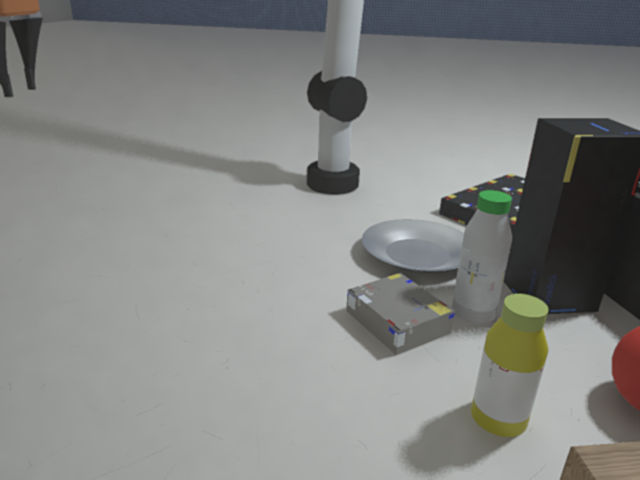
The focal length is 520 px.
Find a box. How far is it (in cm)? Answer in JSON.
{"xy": [573, 211], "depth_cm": 50.3}
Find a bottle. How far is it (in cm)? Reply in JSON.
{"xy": [483, 259], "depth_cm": 50.6}
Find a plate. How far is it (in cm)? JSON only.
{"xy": [415, 244], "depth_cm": 68.9}
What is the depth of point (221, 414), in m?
0.416
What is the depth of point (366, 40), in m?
3.146
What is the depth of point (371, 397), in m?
0.438
